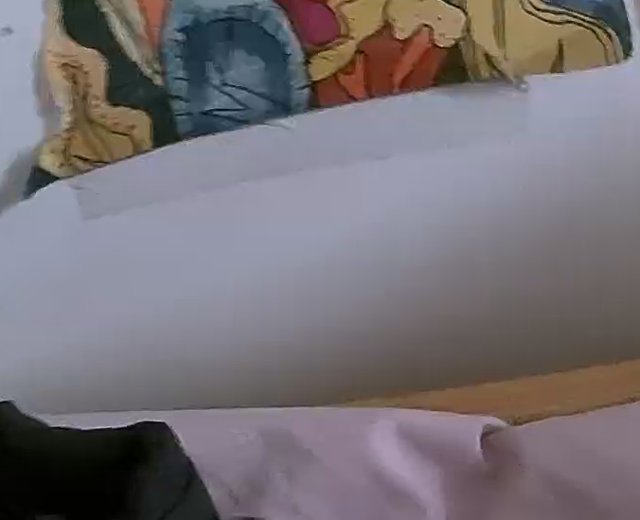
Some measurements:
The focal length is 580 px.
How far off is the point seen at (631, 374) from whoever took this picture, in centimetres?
18.8cm
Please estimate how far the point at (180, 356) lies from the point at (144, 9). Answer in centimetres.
14.4cm
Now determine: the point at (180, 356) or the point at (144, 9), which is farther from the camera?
the point at (180, 356)
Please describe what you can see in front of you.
A large, smooth white surface fills the middle of the view, with a colourful illustrated picture above it. Below it there is pale pinkish fabric and a strip of tan, wood-coloured surface. A dark shape sits in the bottom left corner.
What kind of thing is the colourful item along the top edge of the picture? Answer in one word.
Artwork
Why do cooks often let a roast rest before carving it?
Resting lets the juices settle in the meat so that fewer run out when it is cut.
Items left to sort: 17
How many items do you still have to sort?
I still have 17 items to sort.
